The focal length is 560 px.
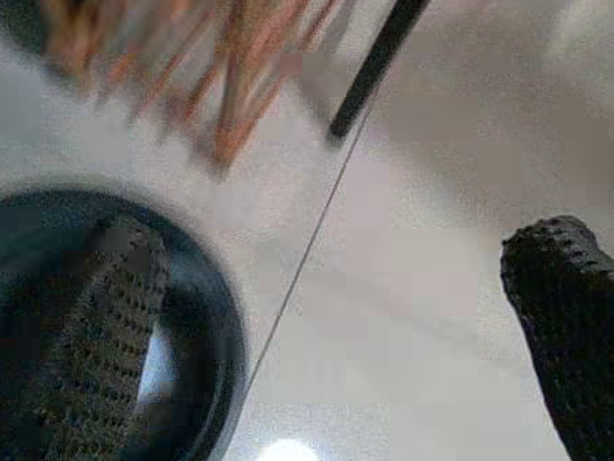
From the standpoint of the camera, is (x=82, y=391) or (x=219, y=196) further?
(x=219, y=196)

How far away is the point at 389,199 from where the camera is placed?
2.207 feet

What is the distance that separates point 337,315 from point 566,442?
54.3 centimetres

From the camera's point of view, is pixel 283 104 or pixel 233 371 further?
pixel 283 104

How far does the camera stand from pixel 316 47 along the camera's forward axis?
715 millimetres

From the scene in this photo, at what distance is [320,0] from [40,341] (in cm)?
74.8

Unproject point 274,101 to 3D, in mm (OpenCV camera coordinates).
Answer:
(-41, -160, 679)

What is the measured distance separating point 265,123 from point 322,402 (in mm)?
327

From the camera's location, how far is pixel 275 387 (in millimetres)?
590

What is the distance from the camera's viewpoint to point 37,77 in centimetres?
62.1

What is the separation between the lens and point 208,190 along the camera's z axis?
63.4 cm

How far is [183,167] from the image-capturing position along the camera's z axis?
2.071 feet

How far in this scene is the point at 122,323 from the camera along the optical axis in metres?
0.086

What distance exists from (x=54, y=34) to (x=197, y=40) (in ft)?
0.536

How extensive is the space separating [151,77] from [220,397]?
0.408m

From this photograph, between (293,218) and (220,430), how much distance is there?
30.5cm

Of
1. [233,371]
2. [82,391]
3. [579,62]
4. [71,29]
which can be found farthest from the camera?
[579,62]

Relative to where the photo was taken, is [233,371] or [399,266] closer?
[233,371]

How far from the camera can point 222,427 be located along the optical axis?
38.4cm

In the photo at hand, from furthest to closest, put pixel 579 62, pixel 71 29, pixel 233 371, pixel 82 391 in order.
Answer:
pixel 579 62 > pixel 71 29 > pixel 233 371 > pixel 82 391

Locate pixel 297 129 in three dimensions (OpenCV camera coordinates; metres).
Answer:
(-0.012, -0.125, 0.677)

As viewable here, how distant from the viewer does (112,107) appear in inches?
24.64

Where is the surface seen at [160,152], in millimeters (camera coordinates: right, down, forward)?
(-168, -89, 628)
